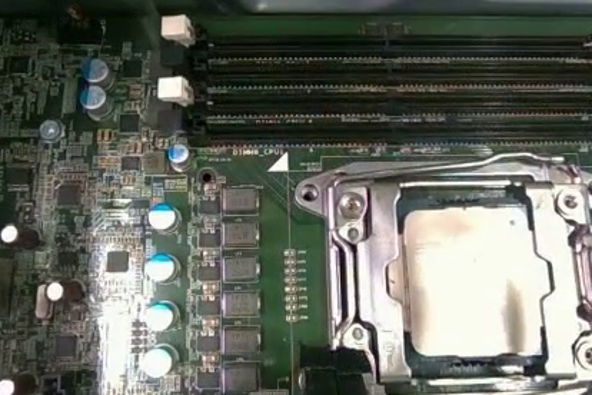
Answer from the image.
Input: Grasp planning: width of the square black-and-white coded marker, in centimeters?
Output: No square black-and-white coded marker in view, so I can't say.
